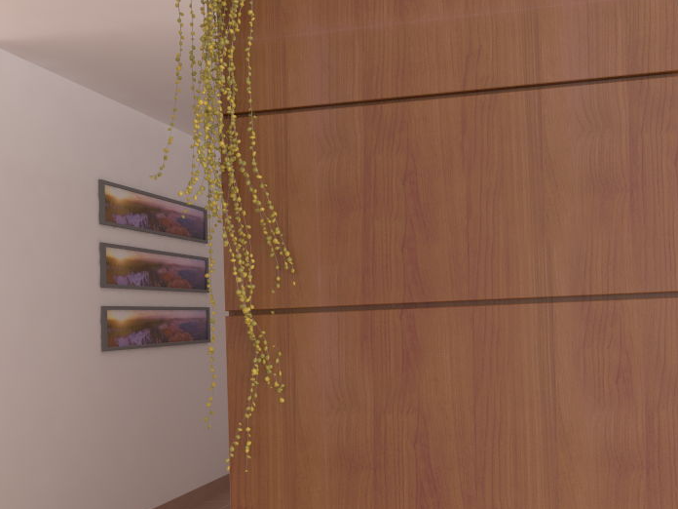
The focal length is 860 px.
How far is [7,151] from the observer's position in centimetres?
411

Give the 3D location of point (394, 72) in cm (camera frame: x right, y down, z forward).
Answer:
(11, -35, 168)

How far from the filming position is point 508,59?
5.33 feet

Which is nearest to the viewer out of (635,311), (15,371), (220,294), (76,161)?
(635,311)

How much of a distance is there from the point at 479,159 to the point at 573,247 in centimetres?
24

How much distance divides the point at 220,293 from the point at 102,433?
183cm

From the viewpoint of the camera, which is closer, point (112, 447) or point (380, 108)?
point (380, 108)

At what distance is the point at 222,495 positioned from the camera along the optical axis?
6.03 meters

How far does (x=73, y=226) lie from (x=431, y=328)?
3.37m

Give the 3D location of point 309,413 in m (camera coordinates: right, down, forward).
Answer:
(-0.06, 0.31, 1.68)

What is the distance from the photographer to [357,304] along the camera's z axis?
1.67 meters

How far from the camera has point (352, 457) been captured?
1655 millimetres

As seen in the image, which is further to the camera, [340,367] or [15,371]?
[15,371]

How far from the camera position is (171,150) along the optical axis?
5755 mm

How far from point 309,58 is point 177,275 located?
414 centimetres

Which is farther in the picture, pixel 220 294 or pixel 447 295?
pixel 220 294

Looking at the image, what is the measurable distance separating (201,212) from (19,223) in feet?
6.69

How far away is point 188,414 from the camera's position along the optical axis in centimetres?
577

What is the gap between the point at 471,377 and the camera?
160cm

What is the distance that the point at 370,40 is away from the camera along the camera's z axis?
1.70 metres

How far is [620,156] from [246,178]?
27.8 inches

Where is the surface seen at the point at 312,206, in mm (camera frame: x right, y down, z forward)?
(-52, -95, 1711)

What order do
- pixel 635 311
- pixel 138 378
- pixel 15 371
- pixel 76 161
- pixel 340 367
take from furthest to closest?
1. pixel 138 378
2. pixel 76 161
3. pixel 15 371
4. pixel 340 367
5. pixel 635 311
